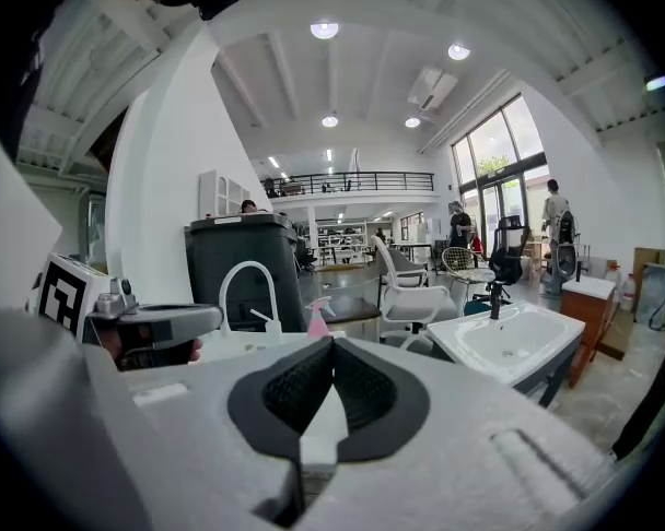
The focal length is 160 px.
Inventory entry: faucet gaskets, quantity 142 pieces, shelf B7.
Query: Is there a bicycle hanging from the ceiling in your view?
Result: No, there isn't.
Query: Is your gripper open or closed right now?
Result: My gripper looks closed or nearly closed, with its fingertips together at the far end.
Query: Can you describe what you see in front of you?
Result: My gripper is in the foreground of a bright, high-ceilinged room with sinks, chairs, a large dark bin, a few people and a railed upper level at the back.
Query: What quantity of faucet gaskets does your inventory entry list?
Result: The entry lists 142 pieces.
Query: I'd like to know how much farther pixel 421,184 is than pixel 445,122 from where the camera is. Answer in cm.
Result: About 194 cm.
